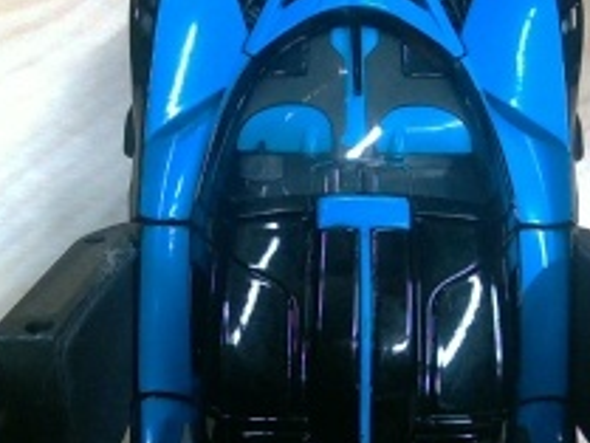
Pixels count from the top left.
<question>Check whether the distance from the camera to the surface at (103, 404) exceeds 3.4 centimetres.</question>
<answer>yes</answer>
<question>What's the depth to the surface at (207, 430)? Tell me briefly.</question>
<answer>Its depth is about 8.0 centimetres.</answer>
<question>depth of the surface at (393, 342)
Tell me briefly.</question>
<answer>Roughly 7.8 centimetres.</answer>
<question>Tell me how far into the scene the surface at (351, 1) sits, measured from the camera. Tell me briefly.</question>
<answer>Roughly 8.6 centimetres from the viewpoint.</answer>
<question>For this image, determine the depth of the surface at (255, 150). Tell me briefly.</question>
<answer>Looks like 8.6 centimetres.</answer>
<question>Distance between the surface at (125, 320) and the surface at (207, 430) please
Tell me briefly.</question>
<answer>~1.8 centimetres</answer>
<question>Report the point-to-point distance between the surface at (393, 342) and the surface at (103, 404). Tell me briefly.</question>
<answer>Straight line: 3.8 centimetres.</answer>
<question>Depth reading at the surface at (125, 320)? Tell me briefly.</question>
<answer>Roughly 8.3 centimetres from the viewpoint.</answer>
